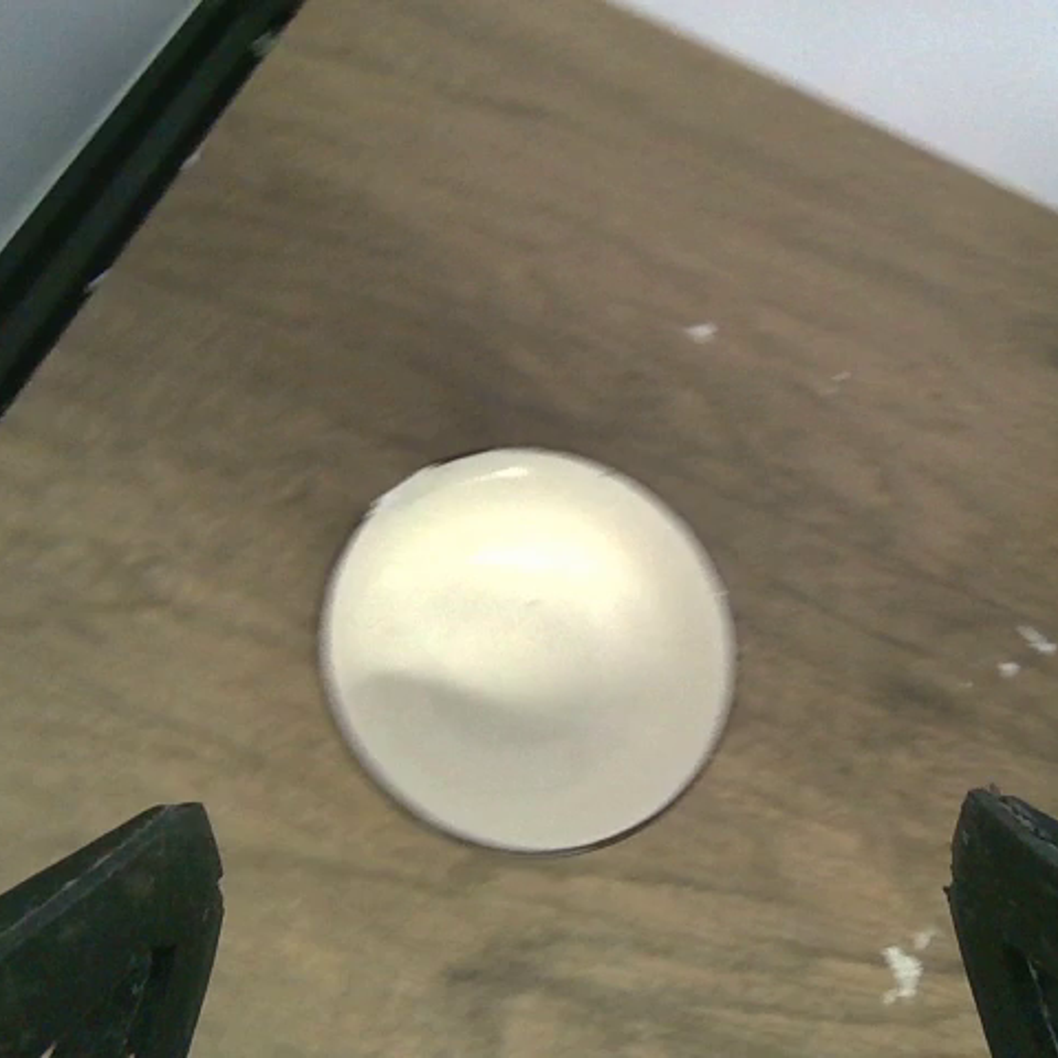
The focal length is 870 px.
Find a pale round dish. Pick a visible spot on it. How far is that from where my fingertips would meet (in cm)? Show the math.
Where the fingertips would meet: at (585, 851), depth ≈ 9.5 cm
Pale round dish: at (530, 651), depth ≈ 28.6 cm
Forward = object depth − fingertip depth = 28.6 − 9.5 = 19.1 cm
Right of the fingertips ≈ -1.7 cm
Down from the fingertips ≈ 0.3 cm
Total distance = √(forward² + right² + down²) = √(19.1² + (-1.7)² + 0.3²) = 19.2 cm
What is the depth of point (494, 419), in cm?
32.4
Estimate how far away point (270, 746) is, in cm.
26.7
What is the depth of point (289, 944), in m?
0.25
